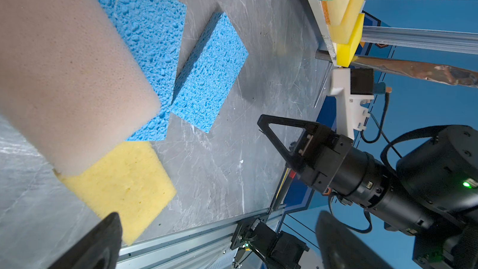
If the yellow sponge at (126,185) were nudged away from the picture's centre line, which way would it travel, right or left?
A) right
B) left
B
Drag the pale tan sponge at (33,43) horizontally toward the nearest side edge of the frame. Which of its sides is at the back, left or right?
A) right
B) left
A
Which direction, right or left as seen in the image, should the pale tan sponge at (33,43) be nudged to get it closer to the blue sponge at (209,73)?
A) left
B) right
B
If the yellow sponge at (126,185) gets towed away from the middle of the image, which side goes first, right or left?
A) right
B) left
B
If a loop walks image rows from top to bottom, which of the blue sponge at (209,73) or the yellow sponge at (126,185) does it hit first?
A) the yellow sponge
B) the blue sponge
B
